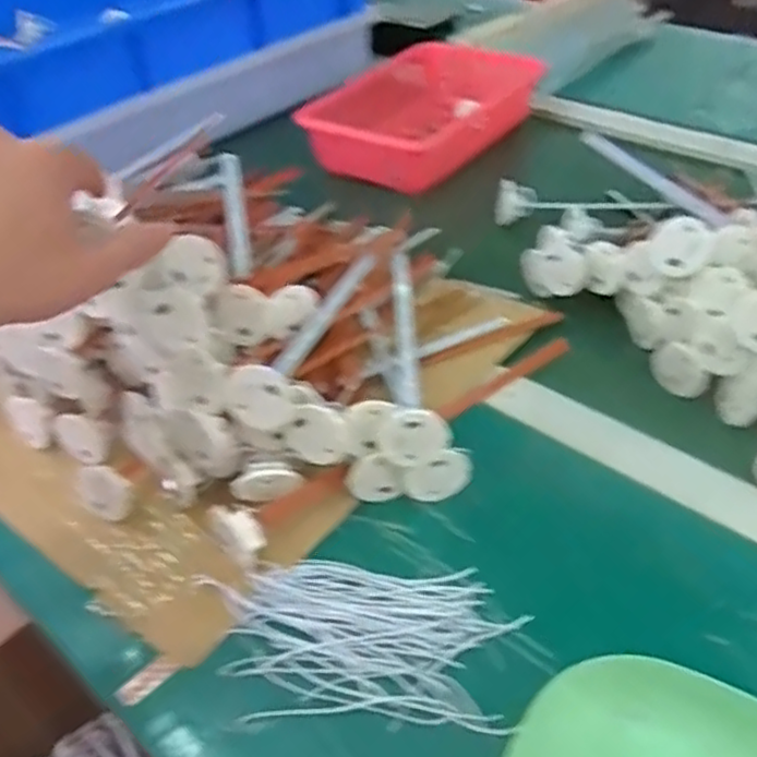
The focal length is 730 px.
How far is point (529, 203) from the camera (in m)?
0.667
